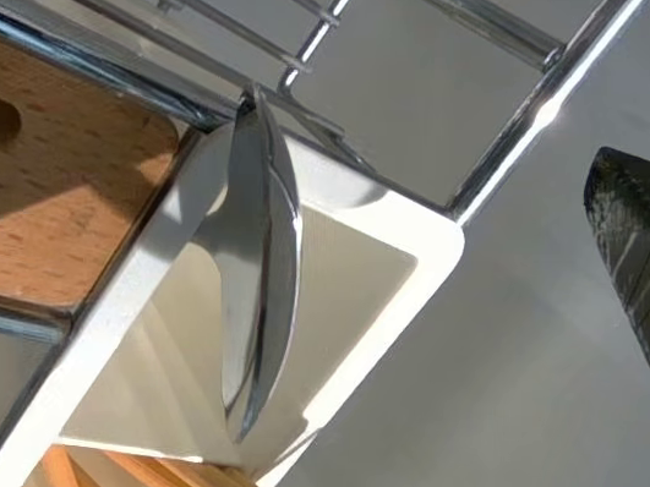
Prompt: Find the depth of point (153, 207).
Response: 13.3 cm

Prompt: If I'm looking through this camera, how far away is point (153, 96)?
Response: 12.4 cm

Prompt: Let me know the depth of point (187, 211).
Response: 13.3 cm

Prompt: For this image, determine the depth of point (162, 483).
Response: 19.0 cm

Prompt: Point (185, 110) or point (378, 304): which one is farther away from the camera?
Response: point (378, 304)

